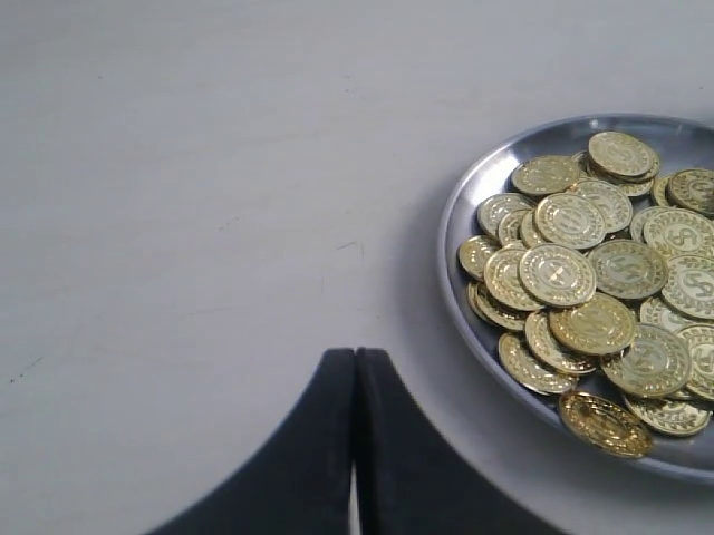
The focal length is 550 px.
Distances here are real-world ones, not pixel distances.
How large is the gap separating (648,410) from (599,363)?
2.3 cm

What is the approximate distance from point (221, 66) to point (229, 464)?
292 millimetres

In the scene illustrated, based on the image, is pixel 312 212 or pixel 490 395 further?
pixel 312 212

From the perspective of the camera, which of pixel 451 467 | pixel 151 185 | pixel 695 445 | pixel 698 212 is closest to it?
pixel 451 467

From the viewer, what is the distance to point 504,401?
0.224 meters

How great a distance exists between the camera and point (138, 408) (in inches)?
9.39

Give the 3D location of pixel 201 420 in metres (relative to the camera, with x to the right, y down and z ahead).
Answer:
(-0.064, 0.075, 0.232)

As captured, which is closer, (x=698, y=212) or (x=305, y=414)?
(x=305, y=414)

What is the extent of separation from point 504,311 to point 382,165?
121 millimetres

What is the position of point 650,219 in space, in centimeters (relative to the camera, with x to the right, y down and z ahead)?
(14.3, -1.1, 26.7)

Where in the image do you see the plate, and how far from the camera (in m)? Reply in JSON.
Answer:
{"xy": [470, 201], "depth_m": 0.285}

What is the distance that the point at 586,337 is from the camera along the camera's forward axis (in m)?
0.227

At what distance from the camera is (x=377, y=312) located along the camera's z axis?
25.7cm

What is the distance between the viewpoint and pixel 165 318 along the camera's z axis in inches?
10.52

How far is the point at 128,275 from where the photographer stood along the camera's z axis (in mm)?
287

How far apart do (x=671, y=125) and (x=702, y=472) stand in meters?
0.190

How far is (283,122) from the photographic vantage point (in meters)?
0.357

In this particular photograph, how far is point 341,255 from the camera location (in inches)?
11.05
